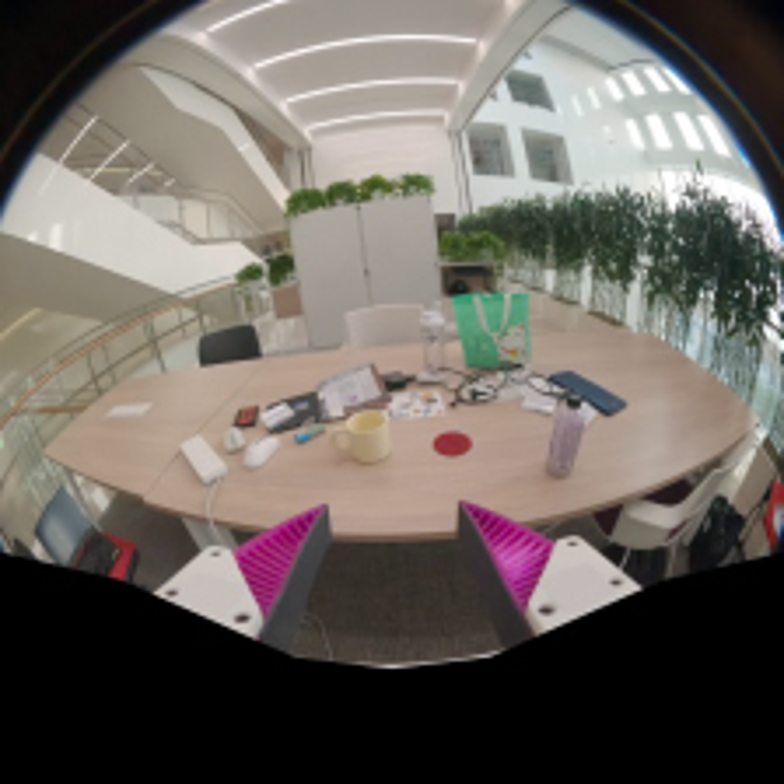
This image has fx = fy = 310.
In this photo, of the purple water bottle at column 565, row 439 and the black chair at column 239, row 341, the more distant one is the black chair.
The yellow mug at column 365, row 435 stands 8.1 centimeters high.
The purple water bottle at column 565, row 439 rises 15.9 centimeters from the table.
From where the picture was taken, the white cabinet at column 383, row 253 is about 304.3 centimeters away.
